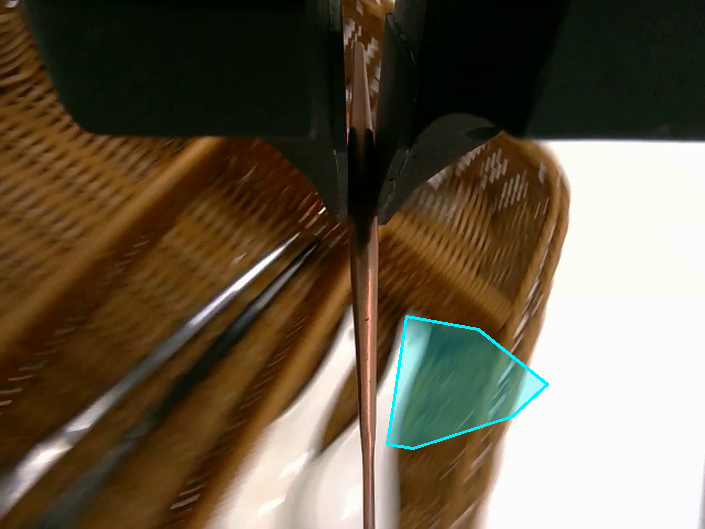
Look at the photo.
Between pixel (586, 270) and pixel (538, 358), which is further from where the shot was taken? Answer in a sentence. Pixel (586, 270), it's more distant.
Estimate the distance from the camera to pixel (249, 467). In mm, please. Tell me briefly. About 183 mm from the camera.
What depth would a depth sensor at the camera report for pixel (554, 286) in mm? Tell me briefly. Roughly 337 mm.
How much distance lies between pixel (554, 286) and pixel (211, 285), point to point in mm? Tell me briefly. Around 261 mm, point to point.
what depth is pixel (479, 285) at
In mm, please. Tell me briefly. Roughly 223 mm from the viewpoint.
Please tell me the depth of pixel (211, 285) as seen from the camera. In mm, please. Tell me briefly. 218 mm or so.
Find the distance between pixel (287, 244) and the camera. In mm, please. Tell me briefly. About 242 mm from the camera.
